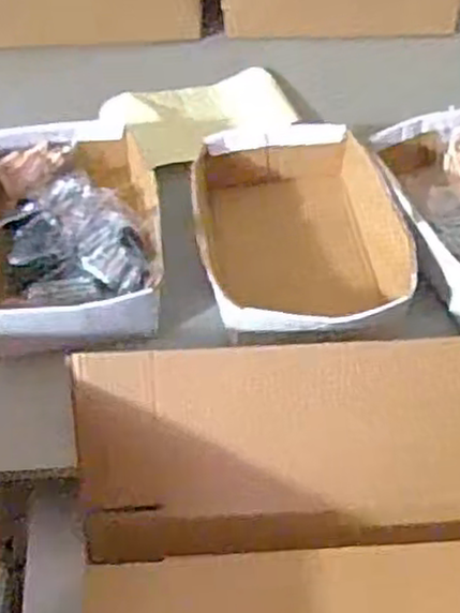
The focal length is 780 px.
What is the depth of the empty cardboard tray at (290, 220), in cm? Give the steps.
Endpoints: (195, 240), (414, 240)
Actual size ~ 21.8 cm
Apparent size = 414 - 195 = 219 px
Depth = focal length * actual size / apparent size = 780 * 21.8 / 219 = 77.6 cm
